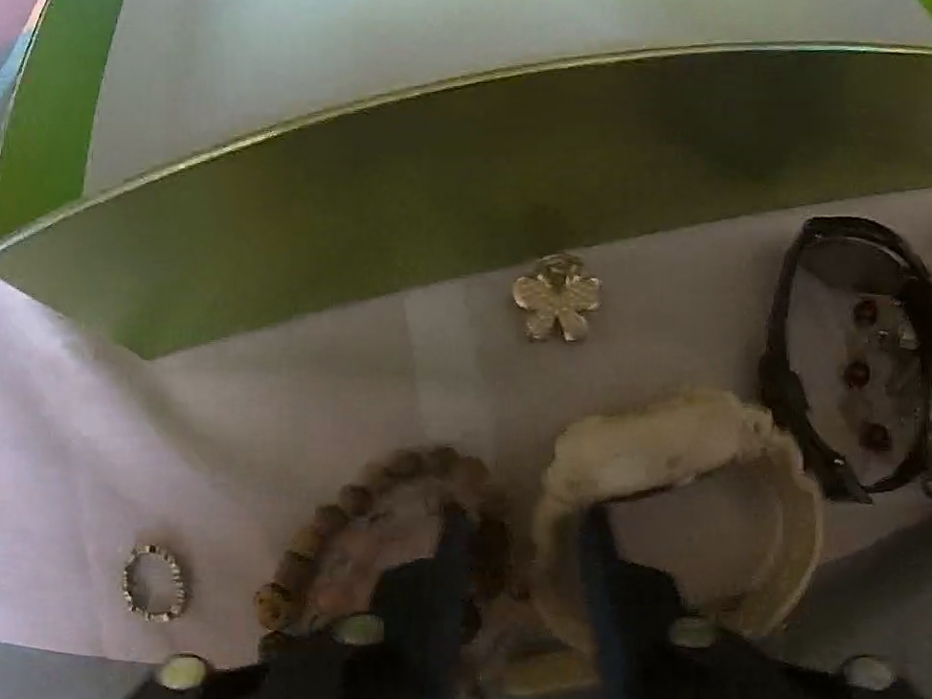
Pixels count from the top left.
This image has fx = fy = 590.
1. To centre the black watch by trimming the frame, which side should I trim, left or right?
left
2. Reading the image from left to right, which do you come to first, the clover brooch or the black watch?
the clover brooch
